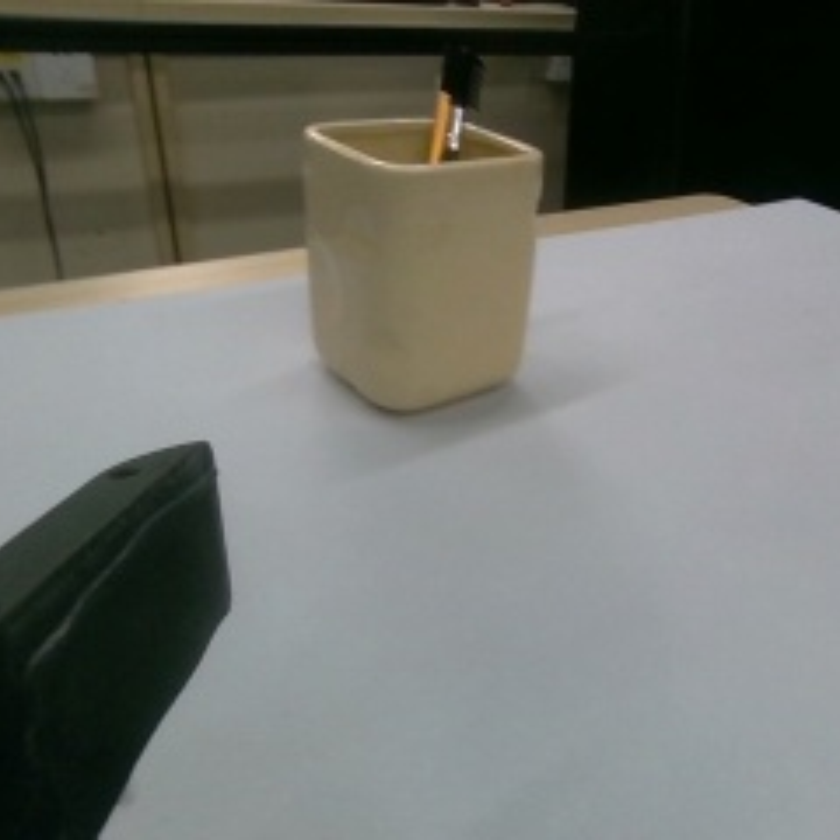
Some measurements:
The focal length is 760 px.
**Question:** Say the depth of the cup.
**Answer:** 295 mm

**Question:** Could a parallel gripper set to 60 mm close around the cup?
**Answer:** Nope

